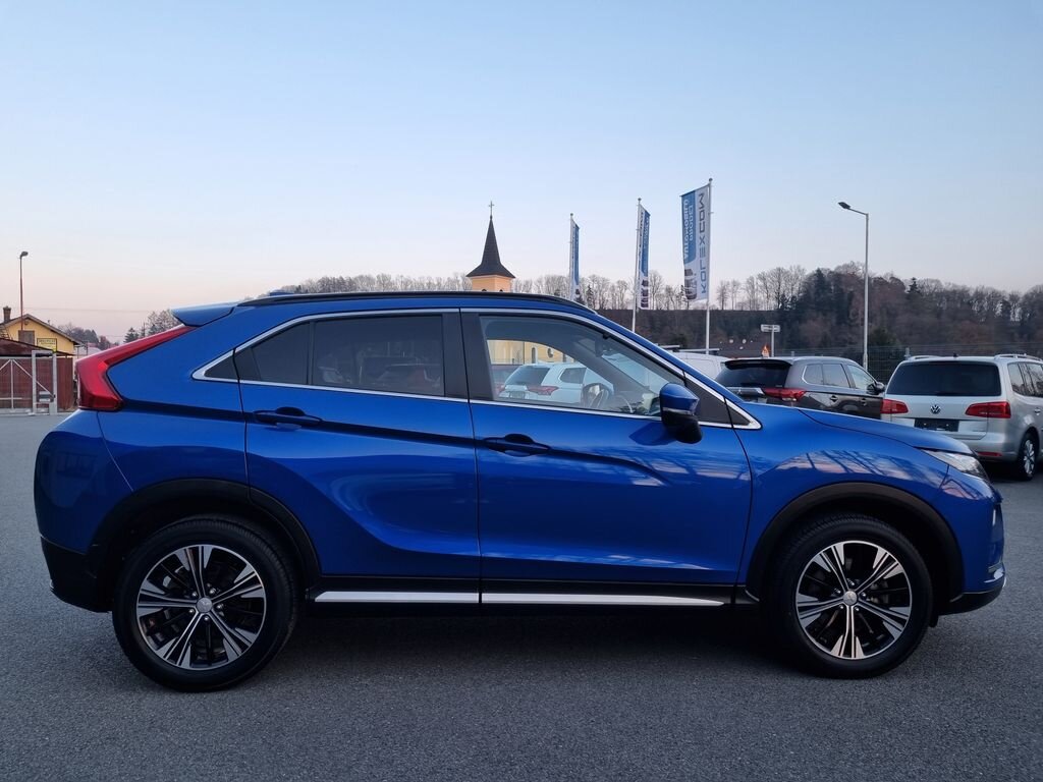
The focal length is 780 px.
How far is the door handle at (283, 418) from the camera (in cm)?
311.6
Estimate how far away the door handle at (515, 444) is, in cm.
320.2
